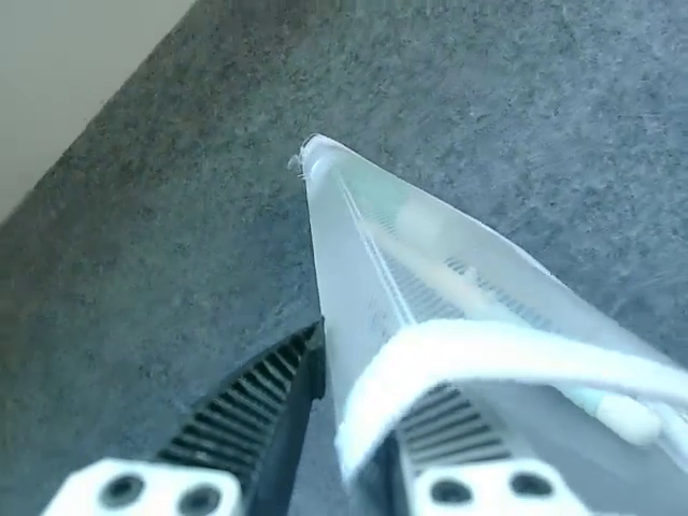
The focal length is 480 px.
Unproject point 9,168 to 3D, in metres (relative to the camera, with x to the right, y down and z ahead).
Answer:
(-0.288, -0.078, 0.417)

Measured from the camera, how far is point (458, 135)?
33.8cm

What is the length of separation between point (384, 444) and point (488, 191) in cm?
26.2

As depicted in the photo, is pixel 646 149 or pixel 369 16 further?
pixel 369 16

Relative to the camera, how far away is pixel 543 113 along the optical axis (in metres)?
0.326

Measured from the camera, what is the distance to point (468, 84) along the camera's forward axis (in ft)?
1.127

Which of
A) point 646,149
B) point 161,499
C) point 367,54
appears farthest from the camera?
point 367,54

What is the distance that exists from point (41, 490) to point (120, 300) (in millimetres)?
158

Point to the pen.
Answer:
(618, 413)

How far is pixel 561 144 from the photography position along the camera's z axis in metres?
0.319

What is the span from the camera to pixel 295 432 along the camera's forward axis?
0.112 m

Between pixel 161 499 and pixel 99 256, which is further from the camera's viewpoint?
pixel 99 256

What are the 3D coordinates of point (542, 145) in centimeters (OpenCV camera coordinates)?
(12.9, -7.5, 32.2)

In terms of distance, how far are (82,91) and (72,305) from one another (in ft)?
0.586

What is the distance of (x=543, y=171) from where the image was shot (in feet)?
1.047

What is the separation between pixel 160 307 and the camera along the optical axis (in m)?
0.376

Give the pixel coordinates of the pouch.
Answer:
(430, 259)

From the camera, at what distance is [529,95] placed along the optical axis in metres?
0.330

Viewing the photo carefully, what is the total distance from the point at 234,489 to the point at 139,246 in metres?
0.351
